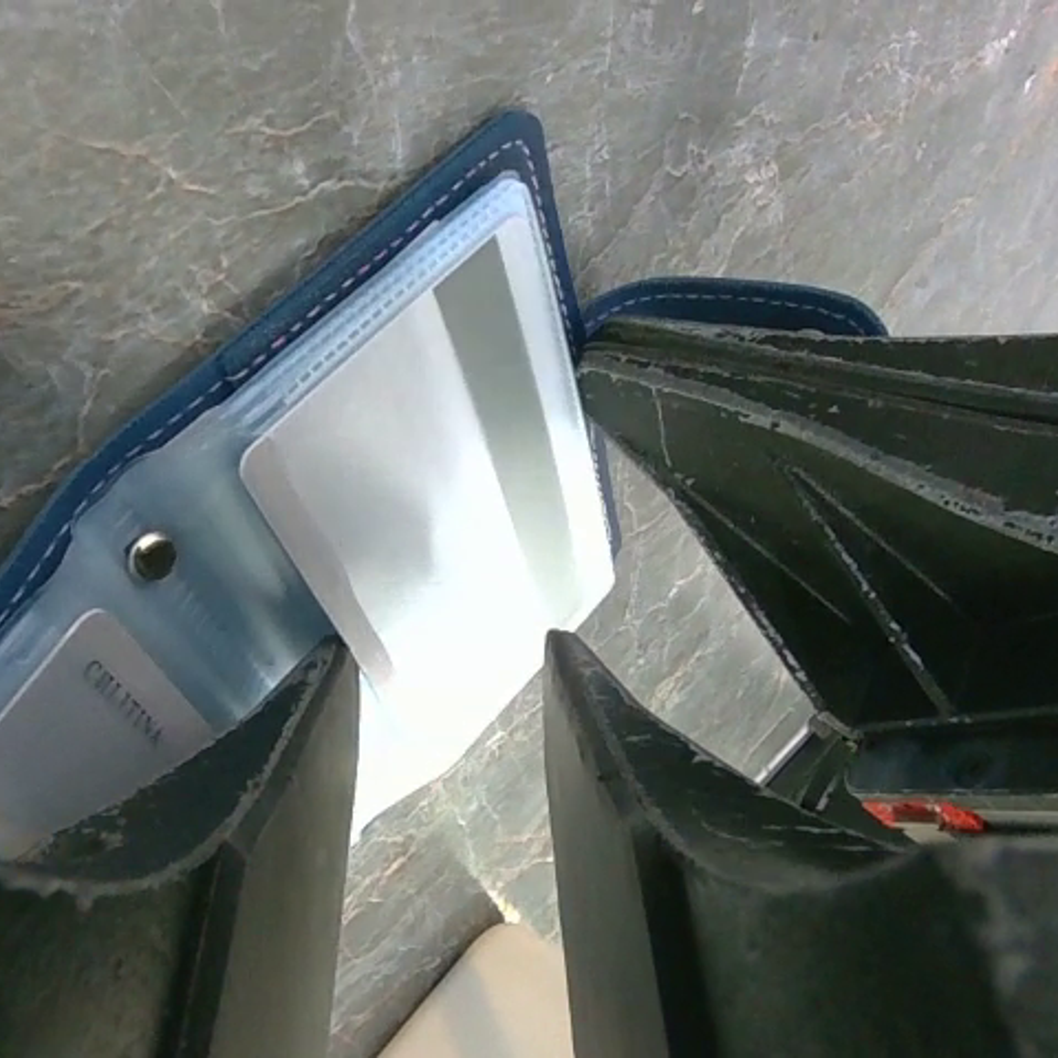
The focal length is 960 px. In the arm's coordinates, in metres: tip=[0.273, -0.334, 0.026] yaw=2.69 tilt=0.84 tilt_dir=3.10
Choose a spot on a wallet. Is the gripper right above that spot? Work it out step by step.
Wallet: pixel (351, 494)
Going straight down, the gripper lands at: (414, 629)
Offset right in the image ≈ -0.010 m
Offset up in the image ≈ 0.030 m
Image right, in the arm's axes = (cos(yaw), sin(yaw)) = (cos(2.69), sin(2.69)) = (-0.900, 0.436)
Image up, in the arm's axes = (-sin(yaw), cos(yaw)) = (-0.436, -0.900)
Move = offset right · image right + offset up · image up = -0.010 · (-0.900, 0.436) + 0.030 · (-0.436, -0.900) = (-0.004, -0.031) m
Target = tip + move = (0.273, -0.334) + (-0.004, -0.031) = (0.269, -0.365) m
Distance to move = √((-0.004)² + (-0.031)²) = 0.031 m
Lined up (within 0.02 m)? 0.031 ≥ 0.02, so no
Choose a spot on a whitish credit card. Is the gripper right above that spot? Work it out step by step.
Whitish credit card: pixel (98, 726)
Going straight down, the gripper lands at: (414, 629)
Offset right in the image ≈ -0.051 m
Offset up in the image ≈ 0.013 m, ignoring height (the point only appears below the landing spot because of the viewpoint)
Image right, in the arm's axes = (cos(yaw), sin(yaw)) = (cos(2.69), sin(2.69)) = (-0.900, 0.436)
Image up, in the arm's axes = (-sin(yaw), cos(yaw)) = (-0.436, -0.900)
Move = offset right · image right + offset up · image up = -0.051 · (-0.900, 0.436) + 0.013 · (-0.436, -0.900) = (0.040, -0.034) m
Target = tip + move = (0.273, -0.334) + (0.040, -0.034) = (0.313, -0.368) m
Distance to move = √(0.040² + (-0.034)²) = 0.052 m
Lined up (within 0.02 m)? 0.052 ≥ 0.02, so no
